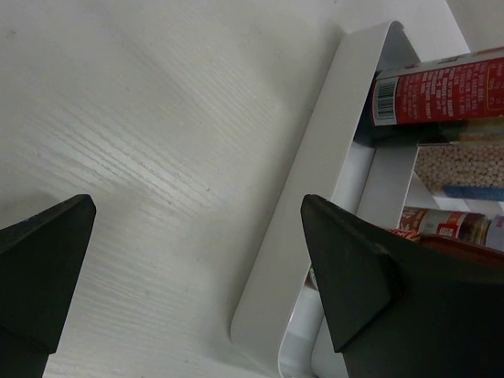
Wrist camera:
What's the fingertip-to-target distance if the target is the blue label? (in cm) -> Looks like 27.4 cm.
